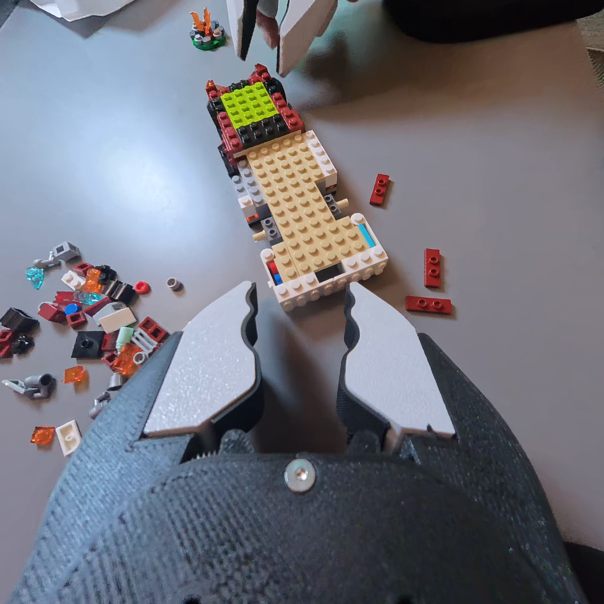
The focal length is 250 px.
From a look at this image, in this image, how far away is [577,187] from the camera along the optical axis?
165 mm

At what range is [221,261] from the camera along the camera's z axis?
0.166 meters

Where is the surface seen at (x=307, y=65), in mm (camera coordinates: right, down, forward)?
(5, -207, 222)

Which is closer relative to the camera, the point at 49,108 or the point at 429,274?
the point at 429,274

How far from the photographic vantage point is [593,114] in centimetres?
18.2

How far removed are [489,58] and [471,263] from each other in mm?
193

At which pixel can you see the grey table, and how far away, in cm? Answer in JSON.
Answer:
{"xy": [98, 147], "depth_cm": 20.7}

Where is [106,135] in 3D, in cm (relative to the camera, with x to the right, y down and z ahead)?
(-16.3, -13.9, 21.1)

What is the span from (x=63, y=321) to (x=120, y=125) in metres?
0.169

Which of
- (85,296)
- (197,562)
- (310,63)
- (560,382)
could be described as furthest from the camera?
(310,63)

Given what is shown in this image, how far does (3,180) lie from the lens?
20.2 centimetres

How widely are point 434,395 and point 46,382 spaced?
19.9 cm

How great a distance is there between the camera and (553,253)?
0.498 ft

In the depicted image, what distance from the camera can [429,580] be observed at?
3.8 centimetres

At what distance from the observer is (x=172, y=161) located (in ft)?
0.646

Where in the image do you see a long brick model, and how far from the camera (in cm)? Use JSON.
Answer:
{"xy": [294, 209], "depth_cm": 15.1}

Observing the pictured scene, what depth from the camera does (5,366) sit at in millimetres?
153

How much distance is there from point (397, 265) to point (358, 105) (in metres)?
0.143

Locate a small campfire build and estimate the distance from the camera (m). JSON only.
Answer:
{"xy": [207, 32], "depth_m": 0.233}

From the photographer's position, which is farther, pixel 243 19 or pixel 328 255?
pixel 243 19
